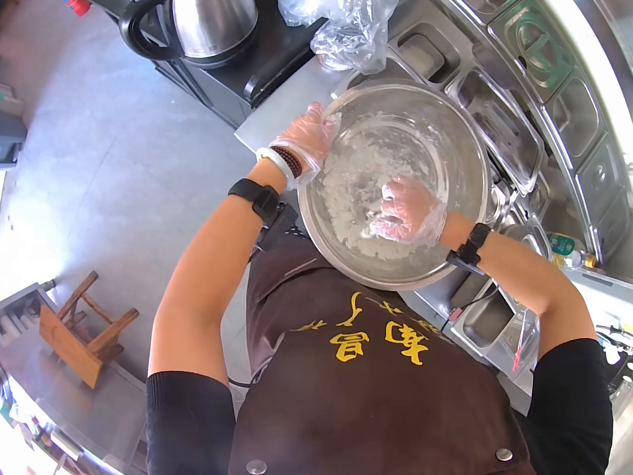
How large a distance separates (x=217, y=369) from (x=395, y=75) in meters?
0.583

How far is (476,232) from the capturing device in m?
0.312

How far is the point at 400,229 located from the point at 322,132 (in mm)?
179

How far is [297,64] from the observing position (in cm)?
41.9

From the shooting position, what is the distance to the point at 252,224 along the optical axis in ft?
0.950

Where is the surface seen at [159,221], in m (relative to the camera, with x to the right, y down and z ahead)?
(-0.800, -0.080, 1.182)

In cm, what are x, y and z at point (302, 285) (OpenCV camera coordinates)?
(-2.3, 7.7, 42.1)

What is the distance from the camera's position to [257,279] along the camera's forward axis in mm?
537

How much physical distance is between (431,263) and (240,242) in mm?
344

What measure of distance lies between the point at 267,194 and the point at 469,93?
0.541 metres

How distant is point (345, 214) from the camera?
0.482 metres

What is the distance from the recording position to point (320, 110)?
1.115 ft

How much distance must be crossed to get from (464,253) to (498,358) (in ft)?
1.793

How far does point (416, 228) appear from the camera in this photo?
0.362 m

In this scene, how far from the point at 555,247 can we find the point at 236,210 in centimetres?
75.6

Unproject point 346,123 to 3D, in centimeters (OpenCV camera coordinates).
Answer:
(5.1, -20.3, 43.9)

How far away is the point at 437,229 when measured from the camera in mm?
350

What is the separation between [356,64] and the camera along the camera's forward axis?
1.098 feet
